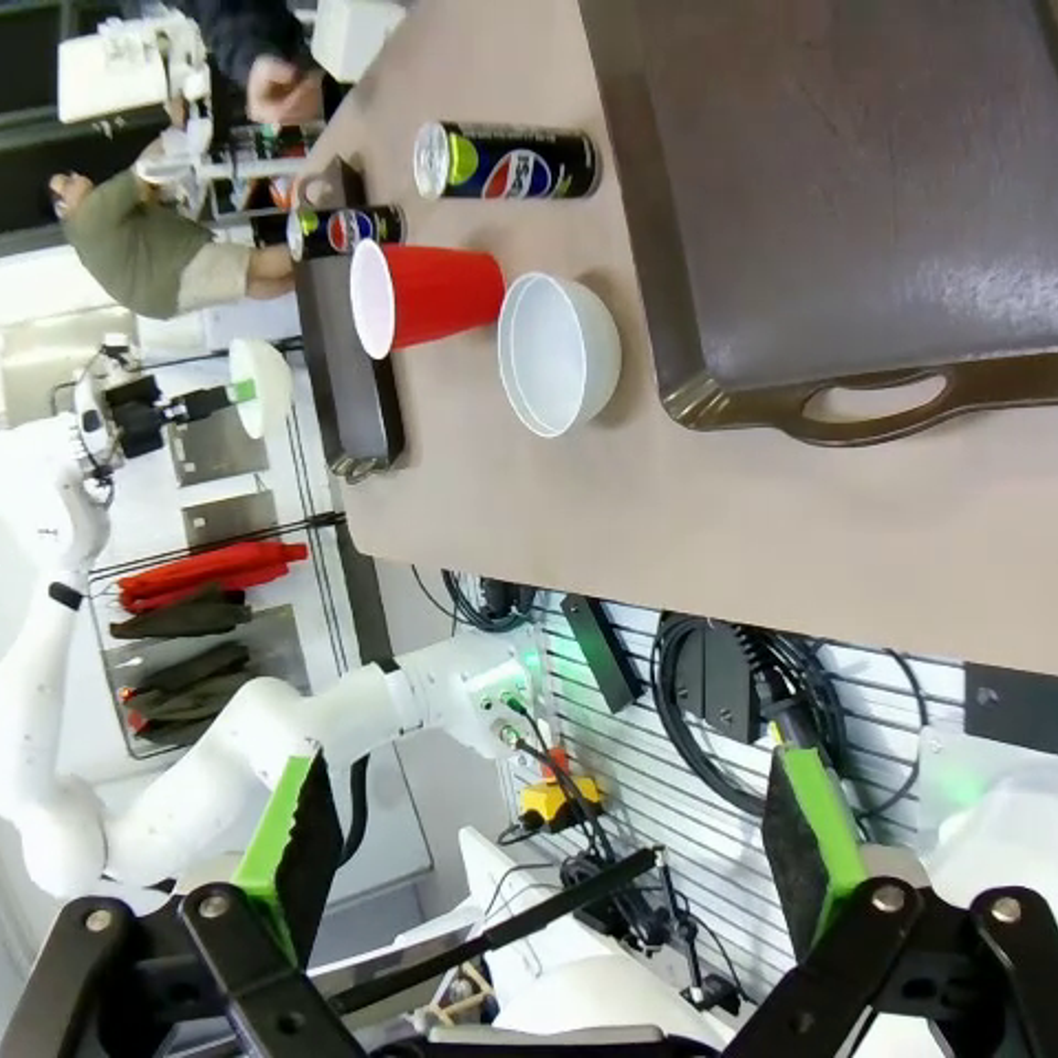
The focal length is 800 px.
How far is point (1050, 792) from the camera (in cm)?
42.4
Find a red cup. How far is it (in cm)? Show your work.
Pixel: (419, 296)
Edge pixels: (428, 247), (428, 340)
Apparent span = 340 - 247 = 93 px
Physical span: about 7.6 cm
Distance = focal length * physical span / apparent span = 800 * 7.6 / 93 = 65.4 cm
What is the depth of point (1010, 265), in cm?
27.9
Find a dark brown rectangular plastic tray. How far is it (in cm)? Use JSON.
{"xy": [869, 188], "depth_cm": 32.7}
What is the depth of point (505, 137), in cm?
45.8
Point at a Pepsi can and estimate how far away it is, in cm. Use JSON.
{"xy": [457, 159], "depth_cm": 44.5}
